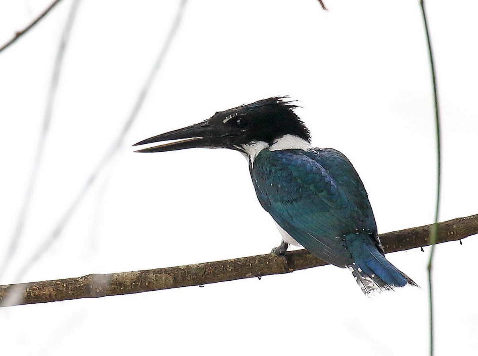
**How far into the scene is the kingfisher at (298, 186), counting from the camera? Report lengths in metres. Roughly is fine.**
0.71 m.

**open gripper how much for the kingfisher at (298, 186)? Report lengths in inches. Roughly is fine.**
4 in.

